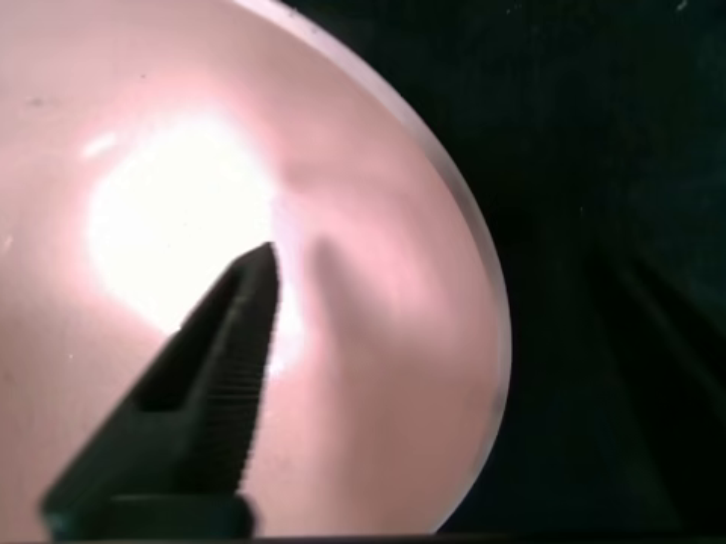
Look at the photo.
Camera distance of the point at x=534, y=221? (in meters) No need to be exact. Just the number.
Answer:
0.15
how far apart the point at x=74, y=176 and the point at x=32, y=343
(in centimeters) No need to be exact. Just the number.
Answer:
5
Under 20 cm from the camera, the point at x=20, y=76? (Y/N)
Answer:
Y.
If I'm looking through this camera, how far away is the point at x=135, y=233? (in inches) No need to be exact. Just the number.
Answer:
6
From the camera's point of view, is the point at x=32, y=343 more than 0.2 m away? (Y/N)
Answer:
N.
